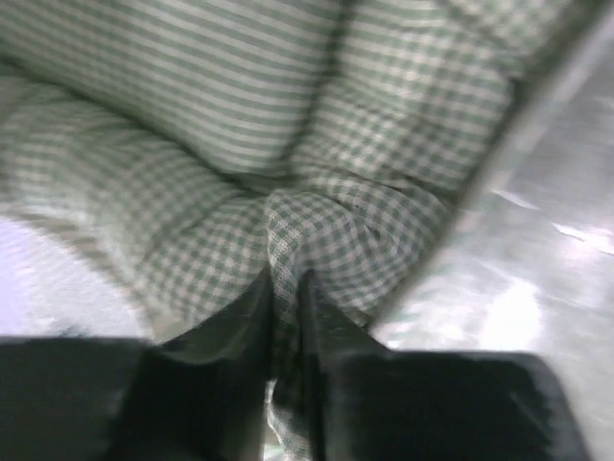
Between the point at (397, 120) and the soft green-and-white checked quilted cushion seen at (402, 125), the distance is 0.003 metres.
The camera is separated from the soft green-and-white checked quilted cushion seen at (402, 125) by 0.156 metres.
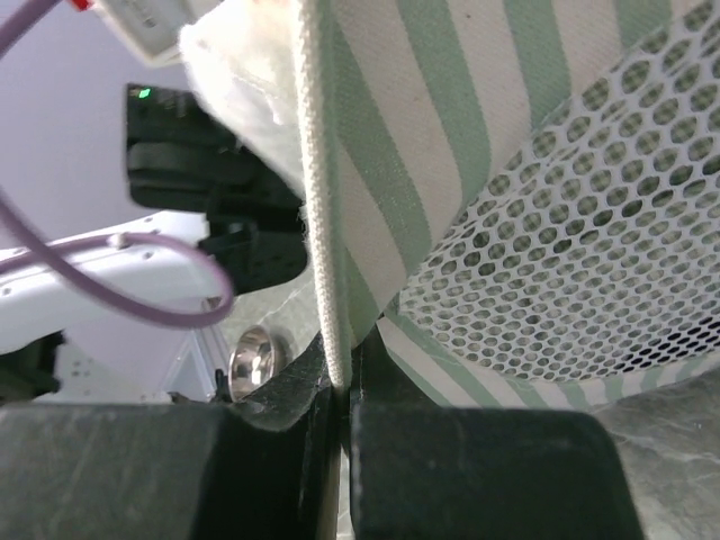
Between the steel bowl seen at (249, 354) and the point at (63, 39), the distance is 0.483 metres.
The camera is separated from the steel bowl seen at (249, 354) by 0.665 metres.
